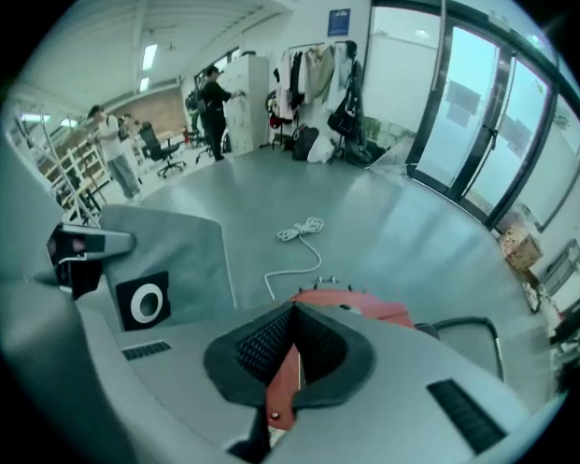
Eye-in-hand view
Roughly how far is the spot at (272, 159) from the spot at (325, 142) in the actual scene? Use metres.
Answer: ~0.70 metres
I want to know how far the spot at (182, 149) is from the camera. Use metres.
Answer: ~3.37 metres
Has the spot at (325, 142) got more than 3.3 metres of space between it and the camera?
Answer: no
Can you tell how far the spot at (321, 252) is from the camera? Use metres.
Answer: ~0.74 metres
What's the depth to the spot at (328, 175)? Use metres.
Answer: ~1.42 metres
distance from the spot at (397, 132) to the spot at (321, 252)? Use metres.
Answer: ~2.08 metres
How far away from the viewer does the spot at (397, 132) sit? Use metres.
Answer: ~1.42 metres
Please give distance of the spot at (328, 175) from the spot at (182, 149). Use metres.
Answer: ~4.57 metres
